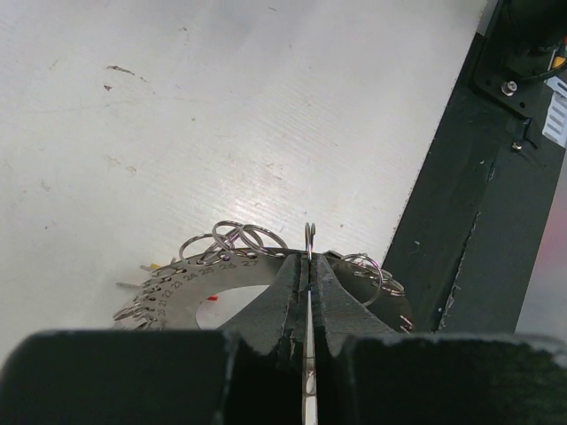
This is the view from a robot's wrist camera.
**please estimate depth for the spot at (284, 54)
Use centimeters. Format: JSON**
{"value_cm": 30.5}

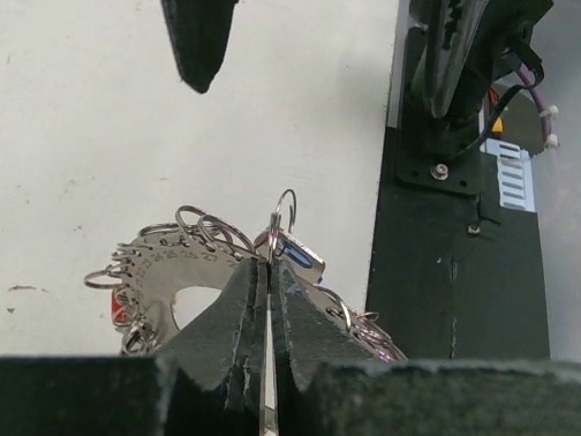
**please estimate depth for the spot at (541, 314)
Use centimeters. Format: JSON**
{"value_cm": 36.5}

